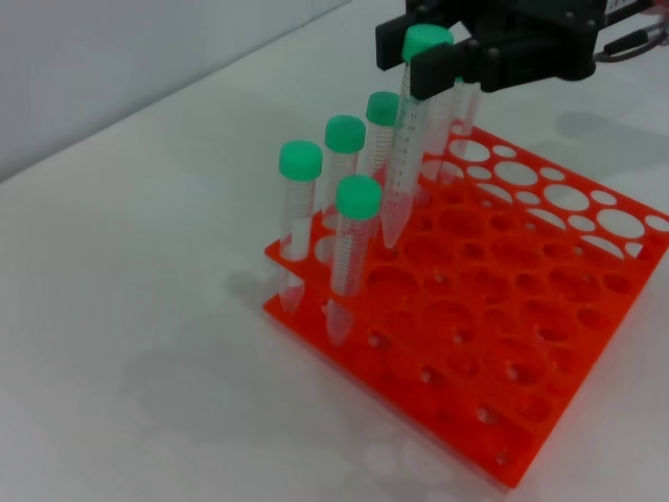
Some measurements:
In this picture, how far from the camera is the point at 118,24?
It's 474 mm away.
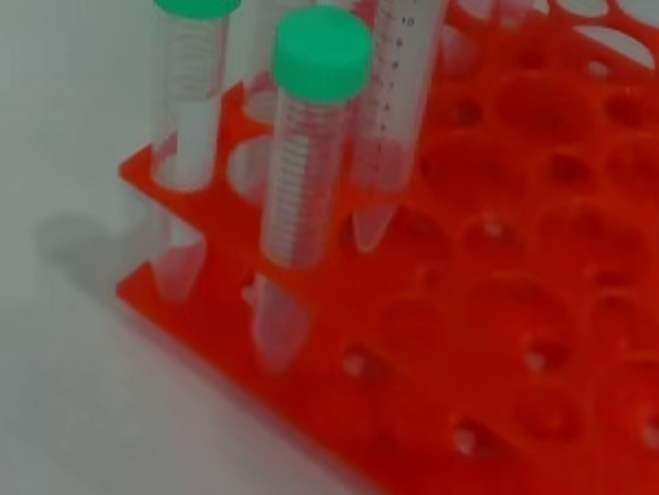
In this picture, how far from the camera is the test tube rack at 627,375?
It's 333 mm away.
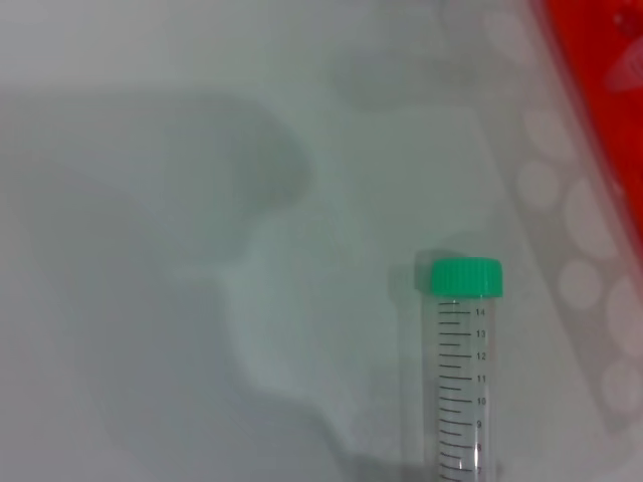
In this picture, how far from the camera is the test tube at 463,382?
It's 174 mm away.
